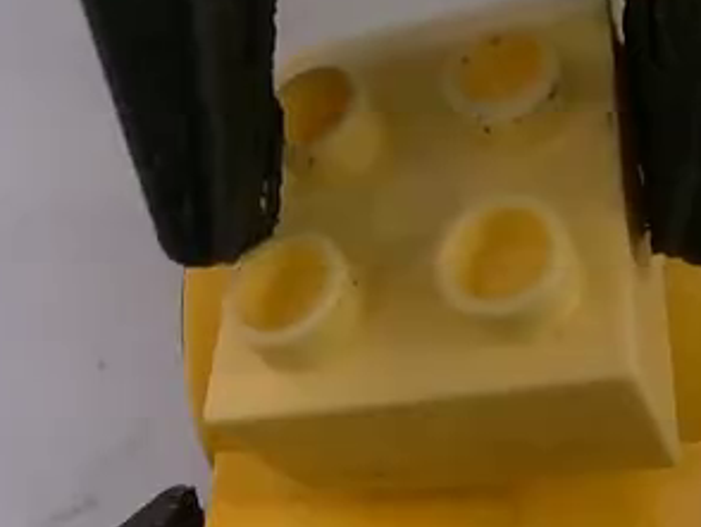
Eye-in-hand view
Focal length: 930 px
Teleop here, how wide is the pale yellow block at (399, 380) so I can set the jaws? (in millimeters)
31 millimeters

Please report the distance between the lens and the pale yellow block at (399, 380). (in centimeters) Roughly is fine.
7 centimeters

